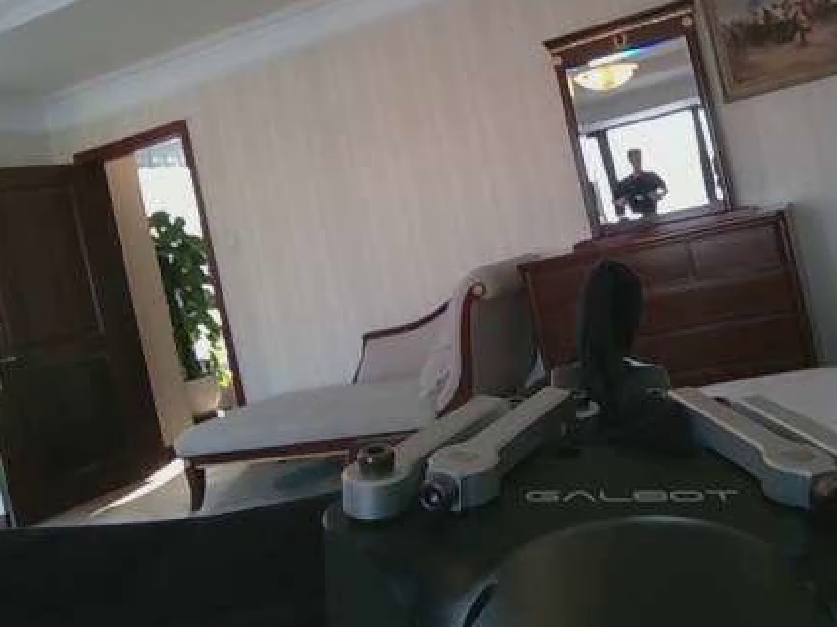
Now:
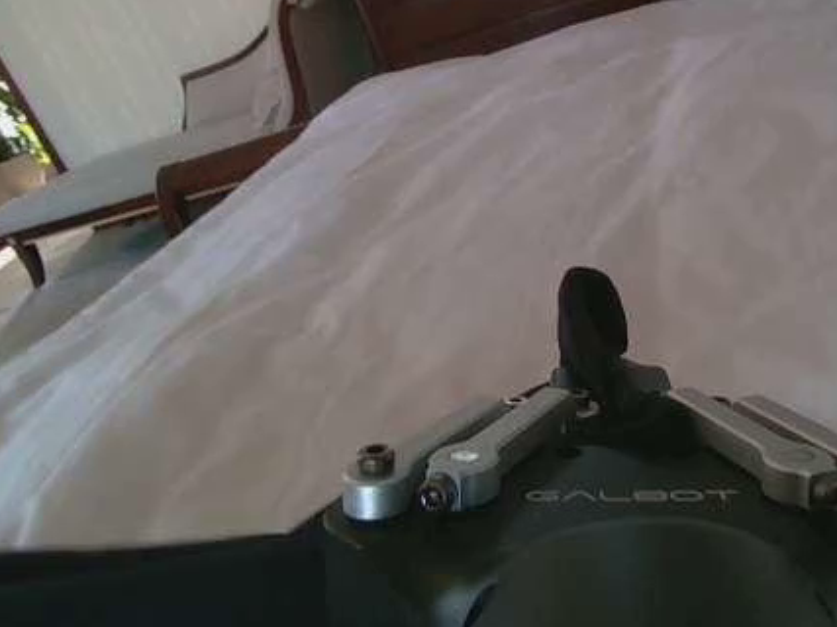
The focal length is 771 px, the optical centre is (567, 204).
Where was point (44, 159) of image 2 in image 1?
[224, 383]
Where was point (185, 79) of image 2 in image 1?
[366, 337]
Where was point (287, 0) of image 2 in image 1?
[473, 291]
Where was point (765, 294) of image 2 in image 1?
out of view
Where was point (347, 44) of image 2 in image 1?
[515, 329]
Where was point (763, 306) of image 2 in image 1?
out of view
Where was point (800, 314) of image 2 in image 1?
out of view
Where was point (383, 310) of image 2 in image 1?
out of view
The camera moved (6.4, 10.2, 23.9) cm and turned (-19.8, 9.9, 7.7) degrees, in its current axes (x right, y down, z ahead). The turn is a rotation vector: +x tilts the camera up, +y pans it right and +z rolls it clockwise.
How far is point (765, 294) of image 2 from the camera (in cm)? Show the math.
In image 1: out of view, so can't triangulate
Estimated depth ≈ 43.8 cm
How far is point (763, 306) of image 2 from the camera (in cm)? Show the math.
In image 1: out of view, so can't triangulate
Estimated depth ≈ 42.9 cm
